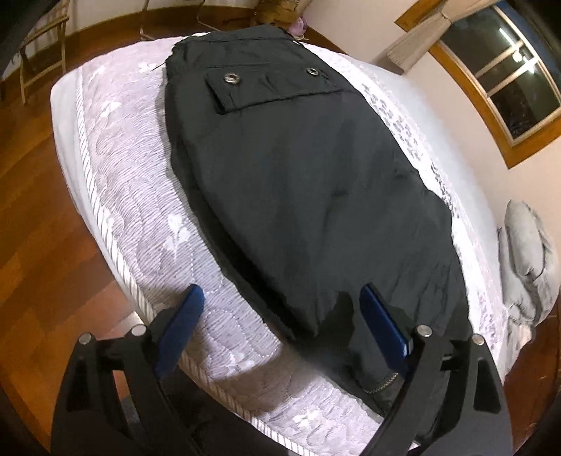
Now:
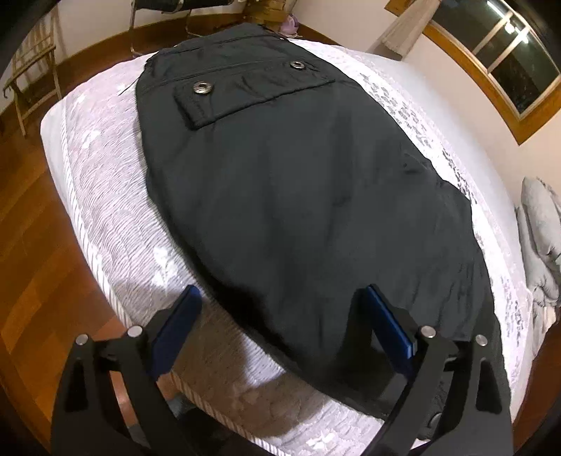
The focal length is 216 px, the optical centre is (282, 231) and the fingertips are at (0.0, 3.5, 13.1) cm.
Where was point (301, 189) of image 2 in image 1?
[306, 180]
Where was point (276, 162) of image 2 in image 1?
[286, 154]
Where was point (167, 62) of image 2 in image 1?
[199, 49]
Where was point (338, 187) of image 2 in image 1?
[337, 182]
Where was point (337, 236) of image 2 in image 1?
[333, 223]
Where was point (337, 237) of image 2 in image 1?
[334, 224]
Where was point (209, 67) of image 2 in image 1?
[238, 60]
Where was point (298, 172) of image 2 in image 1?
[305, 165]
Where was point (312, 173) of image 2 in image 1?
[316, 168]
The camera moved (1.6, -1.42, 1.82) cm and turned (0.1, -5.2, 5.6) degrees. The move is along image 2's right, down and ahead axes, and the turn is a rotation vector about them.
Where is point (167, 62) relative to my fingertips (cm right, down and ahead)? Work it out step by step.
Match in image 1: (199, 49)
Lens distortion: too large to triangulate
Depth by eye ≈ 14.9 cm
Right of the camera ≈ -12.1 cm
Down from the camera ≈ -17.7 cm
Offset = (right, down, depth) - fingertips = (-12.1, -17.7, 14.9) - (0.0, 3.5, 13.1) = (-12.1, -21.2, 1.8) cm
Between the fingers? no
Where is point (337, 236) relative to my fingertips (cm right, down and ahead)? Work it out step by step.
Match in image 1: (333, 223)
Lens distortion: small
Corrected for the turn = (333, 223) rotated by (-0.1, 5.2, -5.6) degrees = (353, 217)
Parallax in y = 217 - 236 = -19 px
Pixels from centre = 217 - 231 = -14 px
Depth = (focal length * move down - pixels from centre * move ahead) / parallax = (216 * (-1.42) - (-14) * 1.82) / (-19) = (-306.72 - (-25.48)) / (-19) = -281.24 / (-19) = 14.8 cm
Right of the camera = (x - centre x) * depth / focal length = (337 - 282) * 14.8 / 216 = 3.8 cm
Down from the camera = (y - centre y) * depth / focal length = (236 - 231) * 14.8 / 216 = 0.3 cm
Offset = (right, down, depth) - fingertips = (3.8, 0.3, 14.8) - (0.0, 3.5, 13.1) = (3.8, -3.2, 1.7) cm
Between the fingers? no
